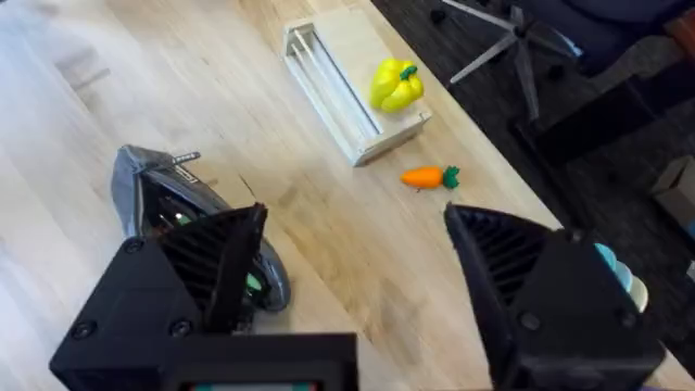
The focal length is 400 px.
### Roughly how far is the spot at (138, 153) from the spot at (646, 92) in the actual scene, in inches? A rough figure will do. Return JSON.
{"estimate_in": 56}

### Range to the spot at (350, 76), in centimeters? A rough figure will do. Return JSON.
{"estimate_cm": 49}

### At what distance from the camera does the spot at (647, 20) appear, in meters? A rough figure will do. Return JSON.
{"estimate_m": 1.11}

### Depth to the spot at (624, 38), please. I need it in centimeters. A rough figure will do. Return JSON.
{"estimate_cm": 122}

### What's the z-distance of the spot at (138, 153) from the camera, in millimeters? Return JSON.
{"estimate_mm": 380}

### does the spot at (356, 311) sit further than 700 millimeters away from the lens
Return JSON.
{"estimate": false}

